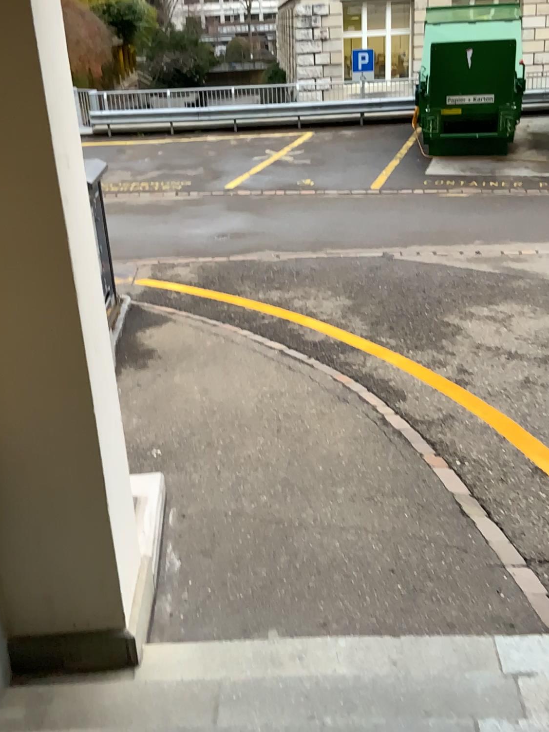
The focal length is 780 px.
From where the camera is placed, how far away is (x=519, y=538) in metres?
3.67

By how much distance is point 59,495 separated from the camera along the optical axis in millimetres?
2724

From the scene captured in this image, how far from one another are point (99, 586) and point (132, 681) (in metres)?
0.37

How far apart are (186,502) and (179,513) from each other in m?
0.09

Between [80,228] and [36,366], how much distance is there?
0.47 metres

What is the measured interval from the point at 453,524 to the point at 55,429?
2063 millimetres

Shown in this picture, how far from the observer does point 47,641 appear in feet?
9.68

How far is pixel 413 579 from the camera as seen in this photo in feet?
11.3

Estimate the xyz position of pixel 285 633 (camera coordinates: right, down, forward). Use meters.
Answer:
(0.04, 1.02, 3.05)

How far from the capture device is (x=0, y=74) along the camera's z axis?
215 centimetres

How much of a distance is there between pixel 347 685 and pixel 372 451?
6.65 feet

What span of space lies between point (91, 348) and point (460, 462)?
8.23ft

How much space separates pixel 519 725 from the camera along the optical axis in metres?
2.33

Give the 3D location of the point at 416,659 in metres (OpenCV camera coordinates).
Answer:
(0.50, 1.03, 2.80)

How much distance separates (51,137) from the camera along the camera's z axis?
231cm

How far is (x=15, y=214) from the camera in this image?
7.60ft

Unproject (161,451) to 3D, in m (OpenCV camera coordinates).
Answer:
(-0.66, 0.50, 4.62)

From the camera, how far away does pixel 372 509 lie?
3.96 meters
